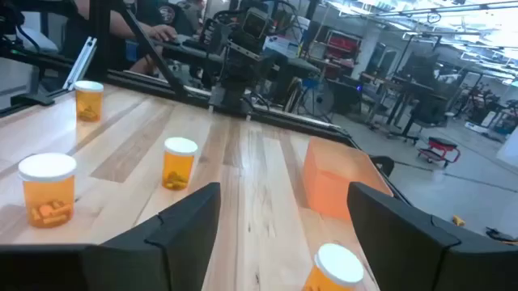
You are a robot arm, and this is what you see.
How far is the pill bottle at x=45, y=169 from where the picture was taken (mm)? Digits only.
252

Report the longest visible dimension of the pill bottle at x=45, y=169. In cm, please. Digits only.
7.7

